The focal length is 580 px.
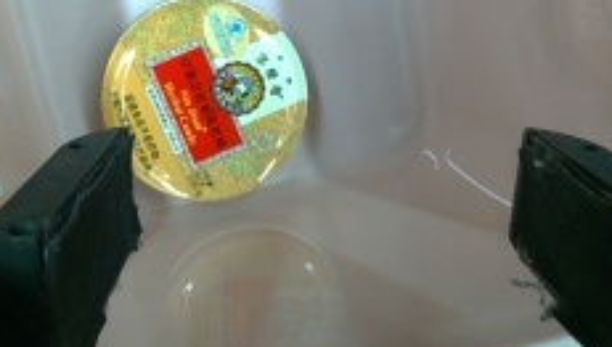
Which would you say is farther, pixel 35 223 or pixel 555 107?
pixel 555 107

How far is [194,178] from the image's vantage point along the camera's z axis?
0.195 metres

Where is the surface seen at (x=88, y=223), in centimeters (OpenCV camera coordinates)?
(-3.0, 0.7, 7.8)

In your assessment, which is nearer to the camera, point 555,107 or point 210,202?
point 555,107

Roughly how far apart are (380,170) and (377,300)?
9.3cm

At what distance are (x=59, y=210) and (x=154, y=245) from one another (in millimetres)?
121

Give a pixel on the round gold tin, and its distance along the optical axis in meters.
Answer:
(205, 96), 0.189 meters

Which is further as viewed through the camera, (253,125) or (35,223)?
(253,125)

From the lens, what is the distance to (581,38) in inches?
5.33

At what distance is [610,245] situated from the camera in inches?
3.11

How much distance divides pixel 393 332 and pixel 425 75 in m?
0.122

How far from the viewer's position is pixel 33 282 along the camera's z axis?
6.7 centimetres

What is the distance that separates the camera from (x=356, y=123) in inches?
8.95

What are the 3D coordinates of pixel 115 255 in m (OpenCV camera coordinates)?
(-0.030, 0.013, 0.090)

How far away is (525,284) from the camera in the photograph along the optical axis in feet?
0.399

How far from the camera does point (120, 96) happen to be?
18.4cm

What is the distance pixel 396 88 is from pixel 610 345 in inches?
6.18

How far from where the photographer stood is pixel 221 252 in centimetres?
17.7
